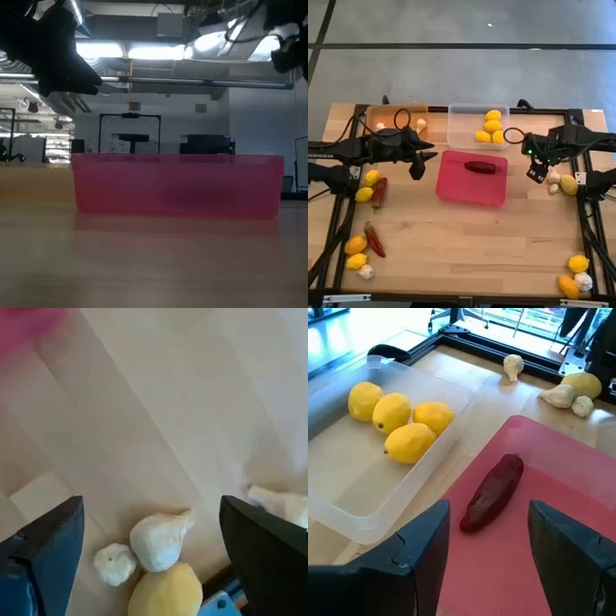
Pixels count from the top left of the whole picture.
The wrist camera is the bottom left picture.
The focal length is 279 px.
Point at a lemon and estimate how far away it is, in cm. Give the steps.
Location: (167, 591)
Edge pixels: (135, 589), (201, 589)
Apparent size = 201 - 135 = 66 px
True size ≈ 5.9 cm
Distance = focal length * true size / apparent size = 279 * 5.9 / 66 = 24.9 cm
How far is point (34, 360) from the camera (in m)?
0.22
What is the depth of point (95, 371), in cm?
23.2
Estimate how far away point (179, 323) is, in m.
0.23
